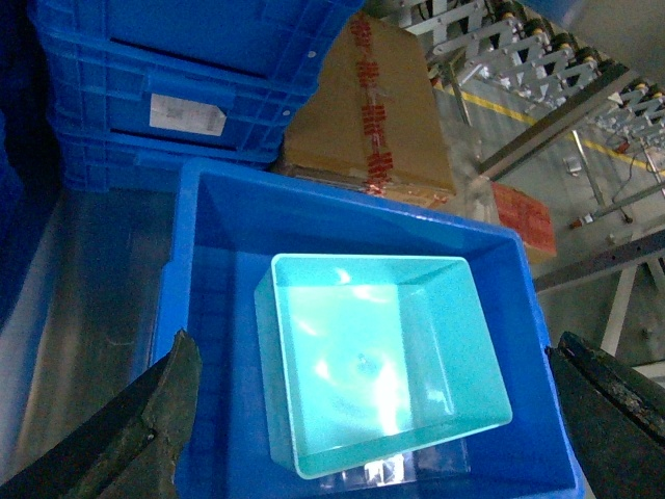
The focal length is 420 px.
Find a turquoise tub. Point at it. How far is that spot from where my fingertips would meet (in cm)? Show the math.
Where the fingertips would meet: pixel (379, 355), depth ≈ 10.0 cm
Turquoise tub: pixel (379, 359), depth ≈ 62.8 cm
Forward = object depth - fingertip depth = 62.8 - 10.0 = 52.8 cm
Right of the fingertips ≈ 4.7 cm
Down from the fingertips ≈ 12.5 cm
Total distance = √(forward² + right² + down²) = √(52.8² + 4.7² + 12.5²) = 54.5 cm
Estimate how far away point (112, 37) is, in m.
0.448
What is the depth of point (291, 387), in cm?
54.8
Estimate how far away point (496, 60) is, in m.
1.165
